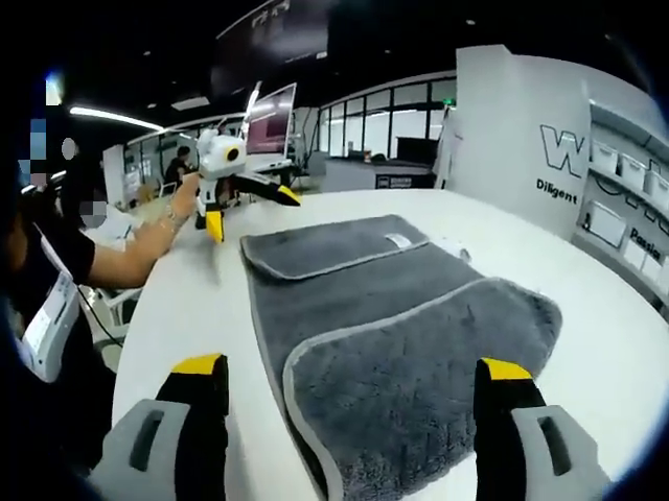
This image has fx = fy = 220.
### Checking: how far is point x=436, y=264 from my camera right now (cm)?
34 cm.

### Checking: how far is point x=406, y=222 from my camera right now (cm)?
49 cm.

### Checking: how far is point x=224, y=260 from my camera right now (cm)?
34 cm.

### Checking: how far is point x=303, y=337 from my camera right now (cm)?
20 cm.

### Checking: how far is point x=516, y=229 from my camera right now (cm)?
57 cm.

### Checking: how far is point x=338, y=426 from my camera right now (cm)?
13 cm.

